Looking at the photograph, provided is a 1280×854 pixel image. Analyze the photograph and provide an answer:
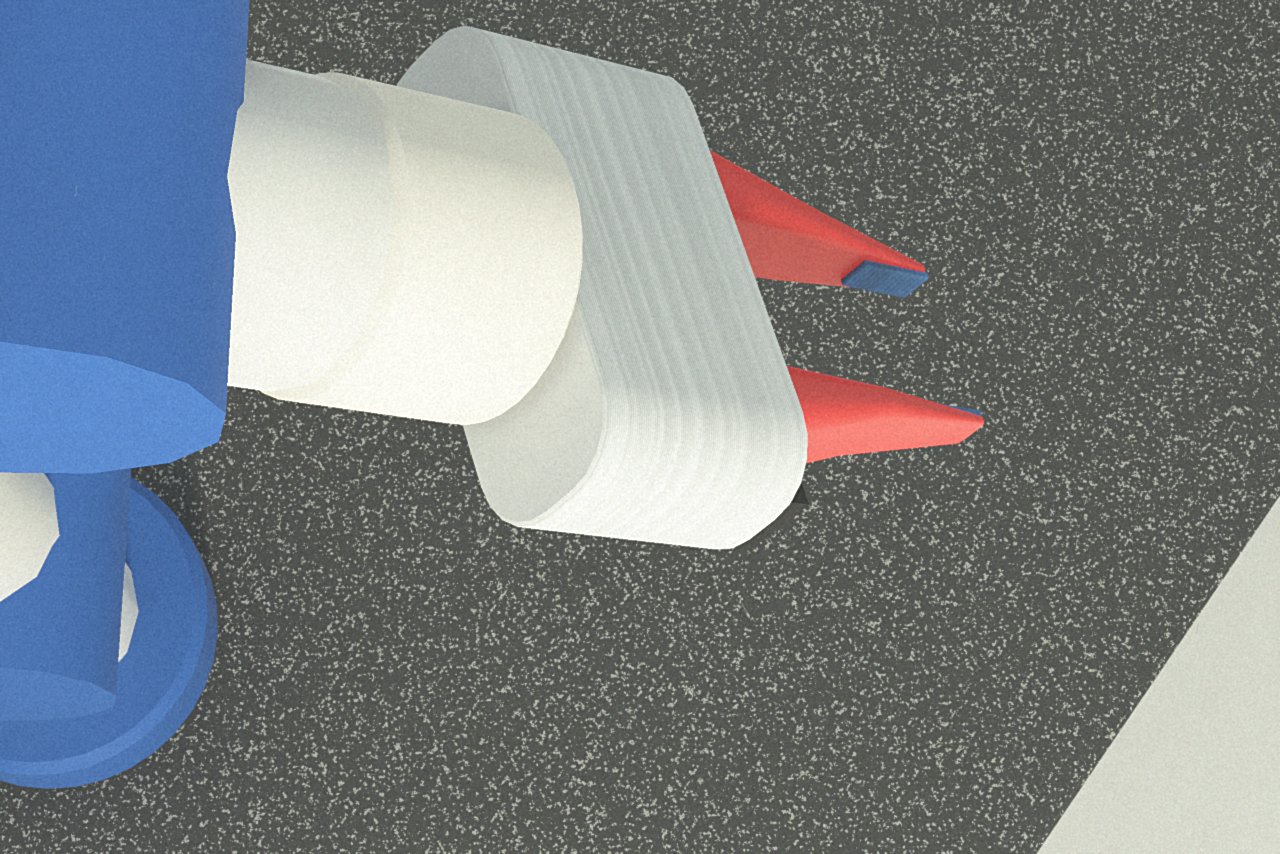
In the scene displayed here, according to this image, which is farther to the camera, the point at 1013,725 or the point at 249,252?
the point at 1013,725

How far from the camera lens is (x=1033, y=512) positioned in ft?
3.786

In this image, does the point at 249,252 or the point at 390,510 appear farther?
the point at 390,510

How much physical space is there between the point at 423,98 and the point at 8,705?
0.428 meters

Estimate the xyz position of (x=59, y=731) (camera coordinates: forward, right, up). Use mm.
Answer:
(1098, -208, -109)

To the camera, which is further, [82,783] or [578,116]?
[82,783]

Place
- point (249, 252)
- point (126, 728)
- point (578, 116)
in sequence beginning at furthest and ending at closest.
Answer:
point (126, 728), point (578, 116), point (249, 252)

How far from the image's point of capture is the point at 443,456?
1.163m

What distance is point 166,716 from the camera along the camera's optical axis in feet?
3.625

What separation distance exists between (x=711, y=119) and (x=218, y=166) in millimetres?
604

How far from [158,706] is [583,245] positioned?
1.508ft

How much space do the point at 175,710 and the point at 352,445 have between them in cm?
12.5

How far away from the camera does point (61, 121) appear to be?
0.583 meters

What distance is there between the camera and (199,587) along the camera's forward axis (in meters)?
1.115

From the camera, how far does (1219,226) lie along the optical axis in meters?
1.186

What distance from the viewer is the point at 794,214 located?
77.6 cm

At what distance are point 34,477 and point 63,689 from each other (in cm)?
7.5

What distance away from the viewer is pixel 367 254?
641 mm

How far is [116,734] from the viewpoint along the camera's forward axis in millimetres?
1097

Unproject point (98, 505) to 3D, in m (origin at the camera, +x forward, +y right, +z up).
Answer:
(1.008, -0.178, -0.026)

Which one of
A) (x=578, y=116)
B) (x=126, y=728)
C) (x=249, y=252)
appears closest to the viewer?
(x=249, y=252)

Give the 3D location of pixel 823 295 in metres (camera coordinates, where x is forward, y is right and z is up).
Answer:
(1.180, 0.071, 0.051)

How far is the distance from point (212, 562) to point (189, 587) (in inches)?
1.56
